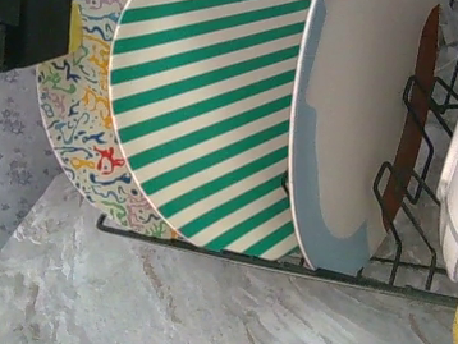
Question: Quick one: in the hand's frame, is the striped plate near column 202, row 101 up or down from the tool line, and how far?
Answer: down: 7.1 cm

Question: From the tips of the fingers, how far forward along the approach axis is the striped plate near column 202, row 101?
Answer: 27.9 cm

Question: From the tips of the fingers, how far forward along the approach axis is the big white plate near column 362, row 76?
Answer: 21.0 cm

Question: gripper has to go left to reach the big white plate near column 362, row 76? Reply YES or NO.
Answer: NO

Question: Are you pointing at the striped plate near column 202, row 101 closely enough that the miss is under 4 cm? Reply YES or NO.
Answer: NO

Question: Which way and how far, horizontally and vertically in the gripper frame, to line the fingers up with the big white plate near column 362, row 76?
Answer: right: 9.4 cm, then down: 2.7 cm

